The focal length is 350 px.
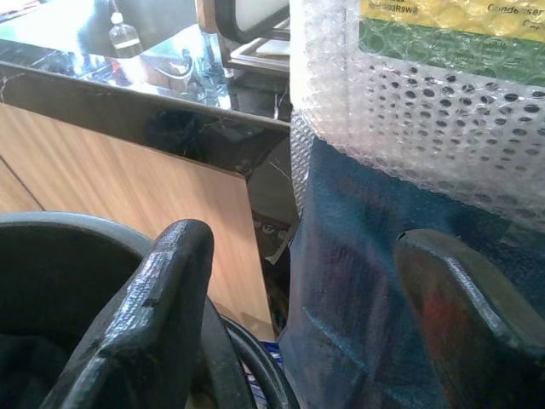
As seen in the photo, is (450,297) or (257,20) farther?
(257,20)

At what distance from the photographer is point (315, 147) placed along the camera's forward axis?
9.60 inches

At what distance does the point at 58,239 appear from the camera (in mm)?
191

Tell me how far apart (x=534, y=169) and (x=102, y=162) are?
2.334 feet

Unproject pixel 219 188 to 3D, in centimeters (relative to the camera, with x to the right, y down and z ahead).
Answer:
(-8.1, -2.7, 51.8)

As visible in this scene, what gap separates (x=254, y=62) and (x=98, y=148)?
39.9 centimetres

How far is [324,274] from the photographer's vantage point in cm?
30.4

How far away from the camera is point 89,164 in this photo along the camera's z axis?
0.722 metres

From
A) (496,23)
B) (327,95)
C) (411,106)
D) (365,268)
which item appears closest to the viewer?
(496,23)

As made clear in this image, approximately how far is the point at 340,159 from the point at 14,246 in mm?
197

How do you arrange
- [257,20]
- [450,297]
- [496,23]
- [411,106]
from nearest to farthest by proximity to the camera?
[450,297]
[496,23]
[411,106]
[257,20]

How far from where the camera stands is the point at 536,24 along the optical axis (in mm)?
106

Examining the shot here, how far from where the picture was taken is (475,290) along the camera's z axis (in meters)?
0.067

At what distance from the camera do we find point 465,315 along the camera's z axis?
0.067m

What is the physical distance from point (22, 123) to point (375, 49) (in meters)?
0.842

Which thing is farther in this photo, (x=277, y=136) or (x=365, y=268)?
(x=277, y=136)

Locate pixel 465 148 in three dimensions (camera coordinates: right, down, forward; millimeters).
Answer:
(85, -26, 151)

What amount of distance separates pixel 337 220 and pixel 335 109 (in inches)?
3.87

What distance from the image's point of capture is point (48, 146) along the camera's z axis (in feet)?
2.480

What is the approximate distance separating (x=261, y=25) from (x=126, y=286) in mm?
328

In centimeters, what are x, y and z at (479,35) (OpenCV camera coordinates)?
(7.1, -5.9, 11.7)

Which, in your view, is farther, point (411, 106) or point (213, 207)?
point (213, 207)

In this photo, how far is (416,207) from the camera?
19.6 centimetres
